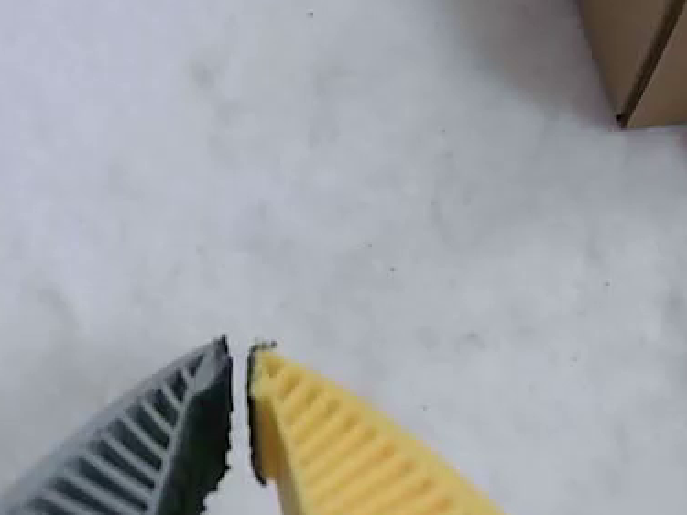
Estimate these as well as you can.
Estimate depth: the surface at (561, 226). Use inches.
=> ~8.0 in
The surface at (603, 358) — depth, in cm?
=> ~18.9 cm
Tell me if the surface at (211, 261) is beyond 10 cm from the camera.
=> yes
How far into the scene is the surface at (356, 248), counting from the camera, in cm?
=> ~20.4 cm
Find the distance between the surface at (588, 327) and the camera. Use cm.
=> ~19.2 cm
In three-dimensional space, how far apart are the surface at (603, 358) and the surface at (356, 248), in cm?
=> ~6.1 cm
